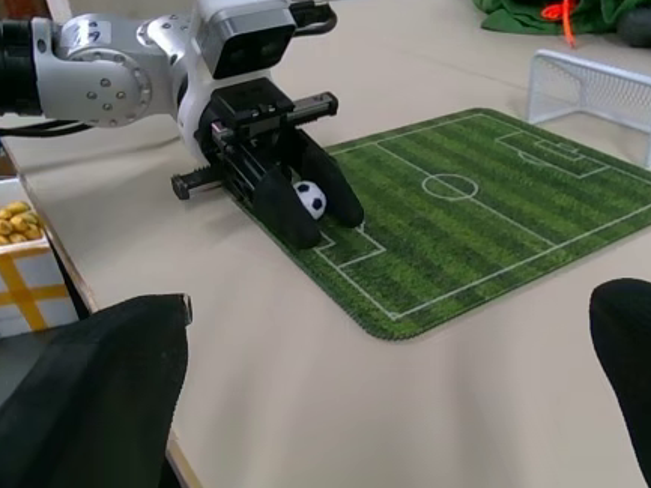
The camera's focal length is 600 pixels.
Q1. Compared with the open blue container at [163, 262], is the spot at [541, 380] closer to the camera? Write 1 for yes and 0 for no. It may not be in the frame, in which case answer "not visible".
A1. not visible

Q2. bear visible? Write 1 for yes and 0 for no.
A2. 0

Q3. Estimate how far from the lens the spot at [514, 412] is. A rough figure will do. Tell me briefly.
A3. The camera is 211 millimeters from the spot at [514, 412].

